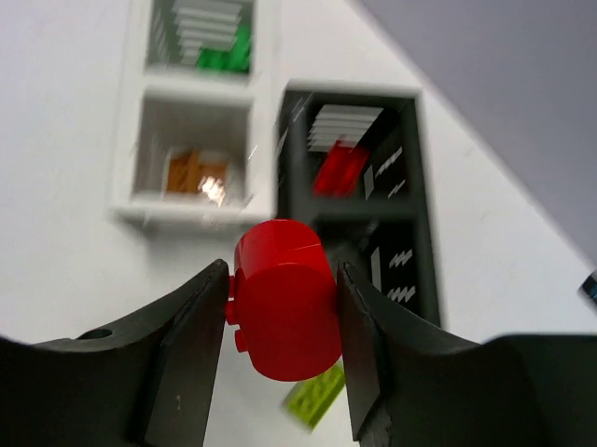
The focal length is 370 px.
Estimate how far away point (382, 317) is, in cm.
8.9
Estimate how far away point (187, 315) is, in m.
0.09
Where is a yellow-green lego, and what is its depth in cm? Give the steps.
Position in the image: (312, 396)
Edge pixels: (295, 418), (336, 364)
Span in pixels = sqrt((336 - 295)**2 + (418 - 364)**2) = 68 px
Physical span ~ 6.0 cm
Depth = focal length * physical span / span in pixels = 370 * 6.0 / 68 = 32.6 cm
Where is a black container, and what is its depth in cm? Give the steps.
Position in the image: (396, 237)
Edge pixels: (278, 216), (425, 200)
Span in pixels = sqrt((425 - 278)**2 + (216 - 200)**2) = 148 px
Physical span ~ 10.9 cm
Depth = focal length * physical span / span in pixels = 370 * 10.9 / 148 = 27.2 cm
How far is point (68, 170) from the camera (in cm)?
35.4
